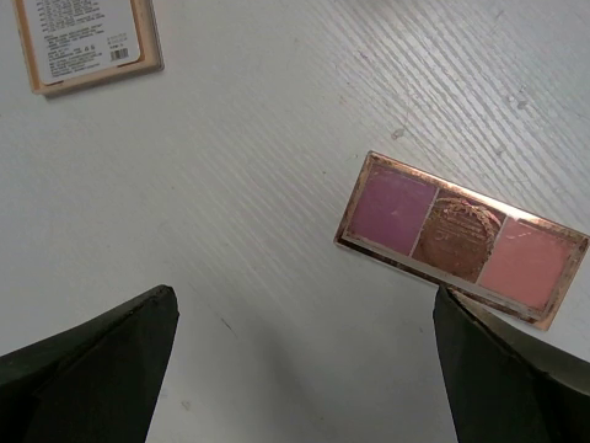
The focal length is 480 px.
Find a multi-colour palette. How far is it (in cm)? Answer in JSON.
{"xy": [505, 256], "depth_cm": 21.7}
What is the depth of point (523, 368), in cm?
8.6
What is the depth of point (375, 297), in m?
0.236
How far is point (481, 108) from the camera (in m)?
0.218
